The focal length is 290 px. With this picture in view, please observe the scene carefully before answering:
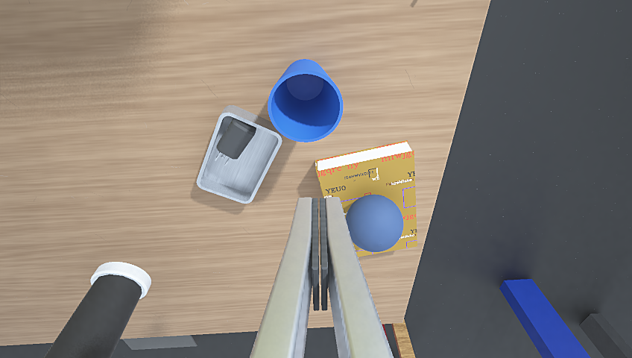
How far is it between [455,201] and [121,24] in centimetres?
164.3

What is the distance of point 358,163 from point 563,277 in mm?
2517

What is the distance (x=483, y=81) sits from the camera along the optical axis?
1201 millimetres

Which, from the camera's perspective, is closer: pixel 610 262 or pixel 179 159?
pixel 179 159

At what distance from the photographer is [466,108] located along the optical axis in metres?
1.268

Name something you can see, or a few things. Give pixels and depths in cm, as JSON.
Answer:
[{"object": "cup", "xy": [305, 103], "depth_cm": 32.5}, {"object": "book", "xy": [374, 177], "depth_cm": 37.0}, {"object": "tray", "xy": [248, 164], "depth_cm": 38.0}, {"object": "ball", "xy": [374, 223], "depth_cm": 33.1}, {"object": "charger", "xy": [235, 139], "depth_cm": 32.7}]

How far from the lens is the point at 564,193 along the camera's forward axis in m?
1.585

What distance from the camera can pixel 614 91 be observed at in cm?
124.8

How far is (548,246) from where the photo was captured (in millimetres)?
1845

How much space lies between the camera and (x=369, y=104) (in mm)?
340

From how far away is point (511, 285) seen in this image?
2.007 m

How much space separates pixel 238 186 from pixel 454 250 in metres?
1.795

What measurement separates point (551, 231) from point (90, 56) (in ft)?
7.465

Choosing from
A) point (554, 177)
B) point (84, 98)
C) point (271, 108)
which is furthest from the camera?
point (554, 177)

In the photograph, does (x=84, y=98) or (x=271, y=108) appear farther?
(x=84, y=98)

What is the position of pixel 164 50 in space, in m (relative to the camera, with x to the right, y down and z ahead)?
(-0.157, -0.133, 0.298)

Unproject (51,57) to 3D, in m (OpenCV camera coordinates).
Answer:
(-0.274, -0.125, 0.298)

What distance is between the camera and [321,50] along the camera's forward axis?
0.304 metres
